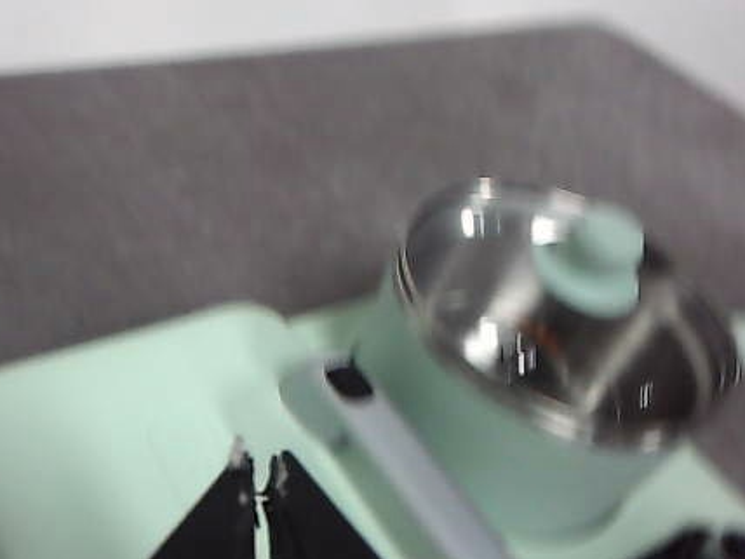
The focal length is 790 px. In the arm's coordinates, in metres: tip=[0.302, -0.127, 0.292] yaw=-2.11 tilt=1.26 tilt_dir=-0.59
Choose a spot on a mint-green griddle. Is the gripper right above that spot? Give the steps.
Mint-green griddle: at (82, 446)
Spot straight below the gripper: (270, 480)
Gap right in the picture: about -0.051 m
Gap up in the picture: about 0.134 m
Picture right, in the arm's axes = (cos(yaw), sin(yaw)) = (cos(-2.11), sin(-2.11)) = (-0.513, -0.858)
Picture up, in the arm's axes = (-sin(yaw), cos(yaw)) = (0.858, -0.513)
Move = gap right * picture right + gap up * picture up = -0.051 * (-0.513, -0.858) + 0.134 * (0.858, -0.513) = (0.141, -0.025) m
Goal = tip + move = (0.302, -0.127) + (0.141, -0.025) = (0.443, -0.152) m
Distance to move = sqrt(0.141^2 + (-0.025)^2) = 0.143 m
Lined up (within 0.02 m)? 0.143 >= 0.02, so no
